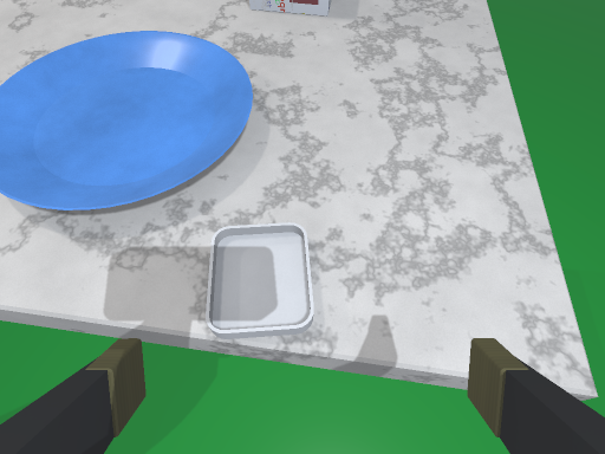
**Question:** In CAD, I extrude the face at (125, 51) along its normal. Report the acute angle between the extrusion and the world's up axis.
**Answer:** Roughly 26 deg.

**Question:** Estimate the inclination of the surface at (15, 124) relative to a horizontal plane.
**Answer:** Roughly 26 deg.

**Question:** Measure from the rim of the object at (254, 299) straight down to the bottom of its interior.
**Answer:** Roughly 0.8 centimeters.

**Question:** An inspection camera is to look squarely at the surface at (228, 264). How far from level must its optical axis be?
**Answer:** Roughly 90 deg.

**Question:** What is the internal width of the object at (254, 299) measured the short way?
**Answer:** Roughly 5.2 centimeters.

